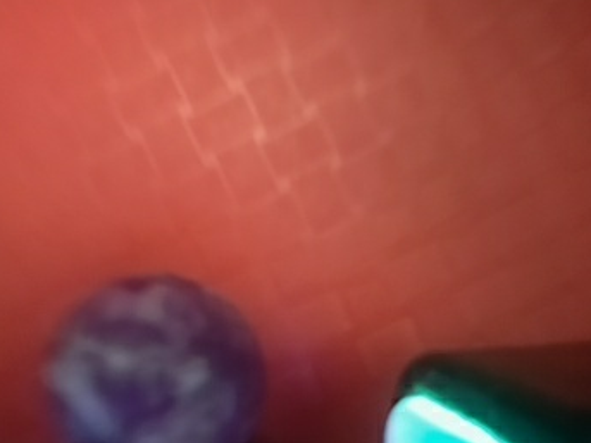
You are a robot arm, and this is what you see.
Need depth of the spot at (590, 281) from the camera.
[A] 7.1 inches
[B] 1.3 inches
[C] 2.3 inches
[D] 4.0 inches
[D]
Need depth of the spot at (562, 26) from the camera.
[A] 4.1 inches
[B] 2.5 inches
[A]
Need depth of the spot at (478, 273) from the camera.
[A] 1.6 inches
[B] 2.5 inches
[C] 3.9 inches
[C]
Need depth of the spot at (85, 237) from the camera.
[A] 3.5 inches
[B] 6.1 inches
[A]
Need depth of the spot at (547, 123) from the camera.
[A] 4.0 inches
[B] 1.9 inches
[A]
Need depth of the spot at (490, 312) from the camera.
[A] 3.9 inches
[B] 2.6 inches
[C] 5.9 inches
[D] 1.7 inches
[A]
